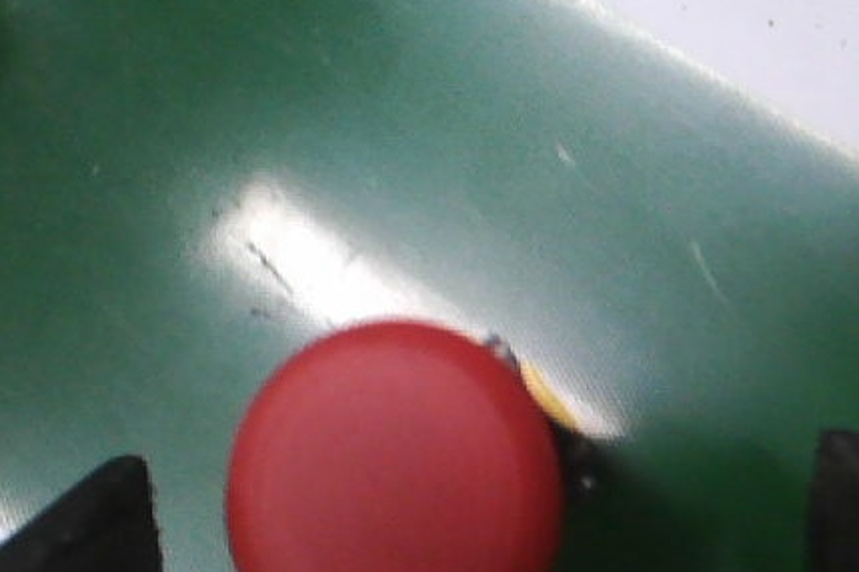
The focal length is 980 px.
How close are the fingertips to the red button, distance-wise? approx. 23 millimeters
